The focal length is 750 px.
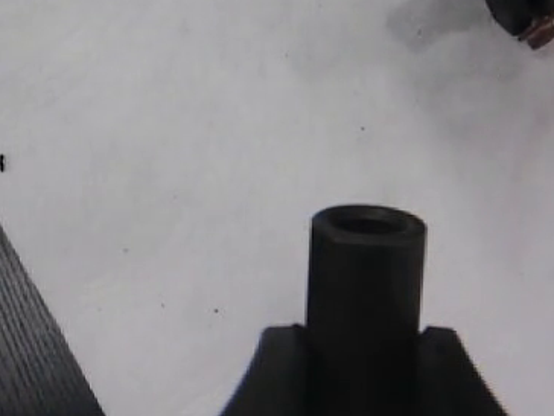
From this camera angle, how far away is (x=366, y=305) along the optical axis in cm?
10.6

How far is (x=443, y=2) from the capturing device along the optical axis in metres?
0.353

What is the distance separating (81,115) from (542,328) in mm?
232

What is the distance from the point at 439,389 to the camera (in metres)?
0.096

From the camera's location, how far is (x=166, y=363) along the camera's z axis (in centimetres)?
34.3

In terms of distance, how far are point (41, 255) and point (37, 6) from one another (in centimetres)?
11.9

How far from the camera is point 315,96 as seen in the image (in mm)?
353

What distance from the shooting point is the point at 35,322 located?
0.347 m

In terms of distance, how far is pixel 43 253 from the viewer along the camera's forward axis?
35.4 cm

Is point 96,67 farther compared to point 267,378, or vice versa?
point 96,67

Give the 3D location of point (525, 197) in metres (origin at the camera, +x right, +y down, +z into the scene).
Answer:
(0.114, -0.005, 0.338)

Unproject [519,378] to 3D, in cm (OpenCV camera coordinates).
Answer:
(10.6, 7.5, 32.8)

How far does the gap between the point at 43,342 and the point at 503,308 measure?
20.1cm

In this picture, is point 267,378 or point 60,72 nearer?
point 267,378

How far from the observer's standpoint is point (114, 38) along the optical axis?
365 millimetres

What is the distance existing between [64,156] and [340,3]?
14.7 cm

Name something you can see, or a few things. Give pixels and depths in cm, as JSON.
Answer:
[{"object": "sleeve", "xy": [369, 275], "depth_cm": 10.5}]
